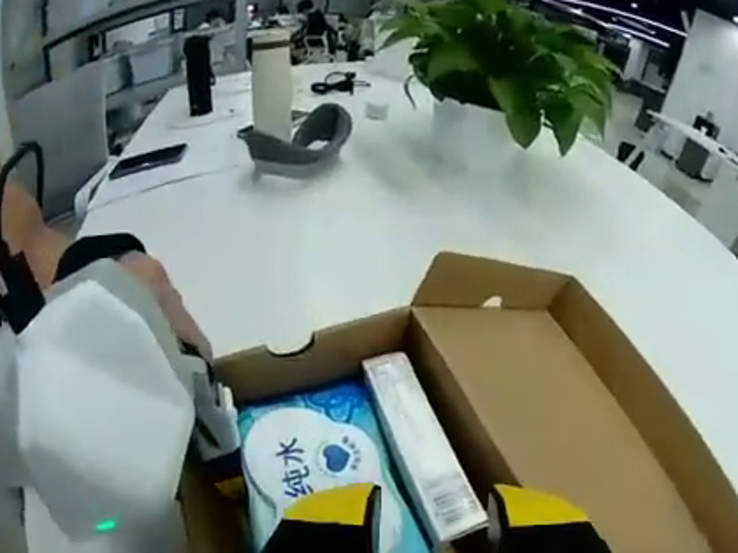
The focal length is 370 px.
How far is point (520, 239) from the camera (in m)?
0.465
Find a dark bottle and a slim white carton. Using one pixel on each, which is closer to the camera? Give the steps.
Dark bottle: pixel (195, 76), depth ≈ 63.7 cm
Slim white carton: pixel (424, 441), depth ≈ 19.5 cm
Depths: 19.5 < 63.7
Closer: slim white carton
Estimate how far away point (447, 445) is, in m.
0.196
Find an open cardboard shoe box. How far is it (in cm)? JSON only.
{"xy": [608, 404], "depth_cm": 25.5}
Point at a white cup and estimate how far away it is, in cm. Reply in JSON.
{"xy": [273, 83], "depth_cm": 45.0}
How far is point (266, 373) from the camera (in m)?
0.201
